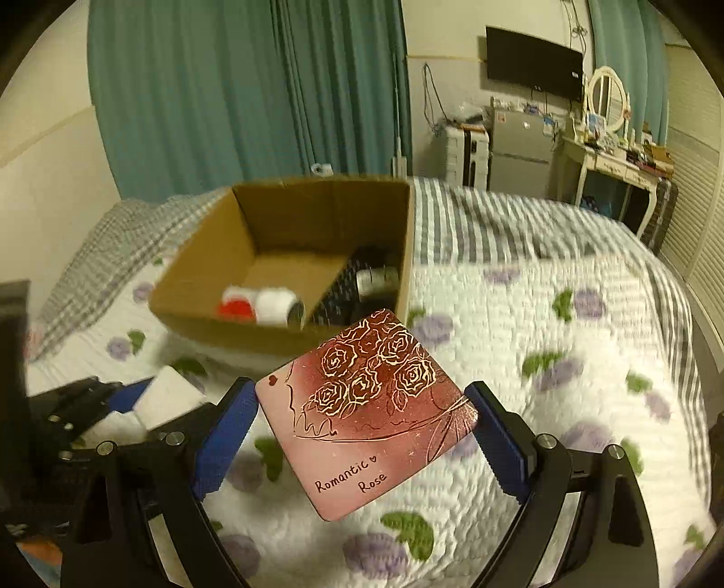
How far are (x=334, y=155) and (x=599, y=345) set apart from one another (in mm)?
2257

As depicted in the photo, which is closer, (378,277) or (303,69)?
(378,277)

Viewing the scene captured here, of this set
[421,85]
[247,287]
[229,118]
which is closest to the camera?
[247,287]

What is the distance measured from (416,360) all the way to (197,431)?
0.08 m

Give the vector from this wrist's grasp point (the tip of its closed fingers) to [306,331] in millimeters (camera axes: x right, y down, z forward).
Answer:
(-35, -20, 38)

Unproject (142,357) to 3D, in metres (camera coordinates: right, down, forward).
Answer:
(-0.280, 0.068, 0.270)

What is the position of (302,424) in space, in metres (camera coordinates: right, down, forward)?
(-0.020, 0.041, 0.088)

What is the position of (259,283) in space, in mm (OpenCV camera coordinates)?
(-130, -25, 338)

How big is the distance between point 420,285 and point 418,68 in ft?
6.39

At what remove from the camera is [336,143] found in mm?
1953

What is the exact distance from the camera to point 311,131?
1.90 meters

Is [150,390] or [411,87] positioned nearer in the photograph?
[150,390]

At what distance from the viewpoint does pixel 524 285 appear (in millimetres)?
279

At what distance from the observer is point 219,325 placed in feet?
0.60

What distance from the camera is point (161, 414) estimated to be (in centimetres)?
8.9

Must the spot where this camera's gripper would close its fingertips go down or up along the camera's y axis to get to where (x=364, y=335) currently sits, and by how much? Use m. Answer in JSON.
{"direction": "up", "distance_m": 0.024}

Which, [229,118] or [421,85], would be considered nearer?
[229,118]

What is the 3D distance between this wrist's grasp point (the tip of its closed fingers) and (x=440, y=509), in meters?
0.13

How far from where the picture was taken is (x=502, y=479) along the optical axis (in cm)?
6.9

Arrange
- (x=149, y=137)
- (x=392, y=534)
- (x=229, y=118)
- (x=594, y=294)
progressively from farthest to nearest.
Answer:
(x=229, y=118) > (x=149, y=137) > (x=594, y=294) > (x=392, y=534)

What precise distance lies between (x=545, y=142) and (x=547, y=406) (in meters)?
1.75

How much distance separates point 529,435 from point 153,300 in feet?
0.90

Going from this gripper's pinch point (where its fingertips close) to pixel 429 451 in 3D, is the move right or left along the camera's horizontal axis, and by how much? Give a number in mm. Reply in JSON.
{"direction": "right", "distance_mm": 21}

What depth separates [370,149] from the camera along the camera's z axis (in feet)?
6.33

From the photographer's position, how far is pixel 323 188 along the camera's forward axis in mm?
287

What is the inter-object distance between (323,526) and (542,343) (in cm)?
25.9

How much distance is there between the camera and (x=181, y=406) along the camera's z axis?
100mm
